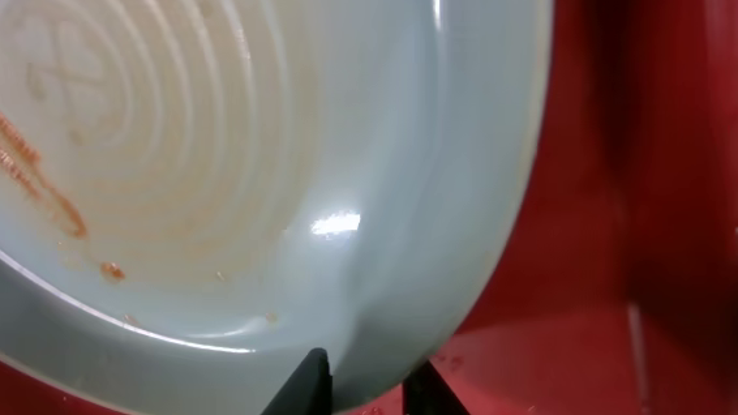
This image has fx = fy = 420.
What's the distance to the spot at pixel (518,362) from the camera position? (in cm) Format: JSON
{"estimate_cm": 10.5}
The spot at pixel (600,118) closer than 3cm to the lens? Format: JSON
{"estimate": false}
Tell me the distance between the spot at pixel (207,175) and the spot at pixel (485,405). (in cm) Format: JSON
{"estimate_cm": 9.8}
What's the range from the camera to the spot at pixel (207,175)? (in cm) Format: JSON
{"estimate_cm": 11.9}
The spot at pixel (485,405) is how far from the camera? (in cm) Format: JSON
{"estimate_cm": 11.1}
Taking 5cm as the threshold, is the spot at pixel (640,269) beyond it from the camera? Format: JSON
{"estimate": true}
